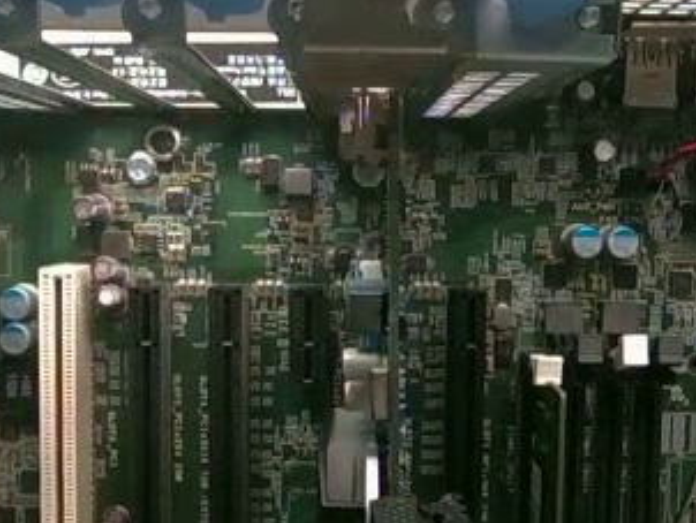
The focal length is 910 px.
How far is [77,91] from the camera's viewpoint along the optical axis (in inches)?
8.13

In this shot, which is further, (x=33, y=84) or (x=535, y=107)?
(x=535, y=107)

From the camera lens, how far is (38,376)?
238 mm

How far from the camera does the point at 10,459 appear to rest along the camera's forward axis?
0.240 metres

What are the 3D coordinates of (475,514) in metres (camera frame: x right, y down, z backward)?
(0.034, 0.066, -0.238)

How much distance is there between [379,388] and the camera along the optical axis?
163mm

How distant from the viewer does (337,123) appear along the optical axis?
0.236 meters

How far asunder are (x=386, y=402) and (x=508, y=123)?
10.1 cm

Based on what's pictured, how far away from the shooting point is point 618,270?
237mm

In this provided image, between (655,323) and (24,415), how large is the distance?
16.8 cm

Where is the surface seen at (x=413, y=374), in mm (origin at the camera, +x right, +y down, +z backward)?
(17, 30, -239)

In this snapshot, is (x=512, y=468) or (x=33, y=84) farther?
(x=512, y=468)

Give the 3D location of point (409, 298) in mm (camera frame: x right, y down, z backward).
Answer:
(16, 10, -238)

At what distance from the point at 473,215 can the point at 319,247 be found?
1.62 inches

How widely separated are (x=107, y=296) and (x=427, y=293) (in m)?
0.082

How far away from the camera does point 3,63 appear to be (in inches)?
6.57

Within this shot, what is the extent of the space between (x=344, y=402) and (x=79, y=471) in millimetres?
90

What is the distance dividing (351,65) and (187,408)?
13.5 cm

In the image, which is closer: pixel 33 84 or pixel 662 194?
pixel 33 84

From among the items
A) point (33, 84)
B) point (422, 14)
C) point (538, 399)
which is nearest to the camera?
point (422, 14)

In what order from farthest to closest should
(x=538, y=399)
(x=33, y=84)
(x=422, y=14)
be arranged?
(x=538, y=399)
(x=33, y=84)
(x=422, y=14)

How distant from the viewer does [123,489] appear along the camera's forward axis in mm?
240

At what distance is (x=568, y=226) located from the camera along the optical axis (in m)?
0.237
